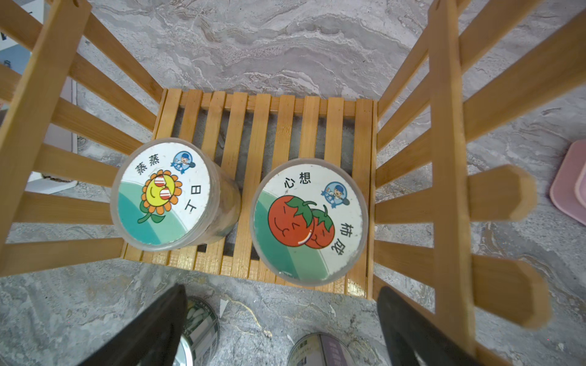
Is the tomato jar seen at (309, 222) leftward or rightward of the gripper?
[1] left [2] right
2
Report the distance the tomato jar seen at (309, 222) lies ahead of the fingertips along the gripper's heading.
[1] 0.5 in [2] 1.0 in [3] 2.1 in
3
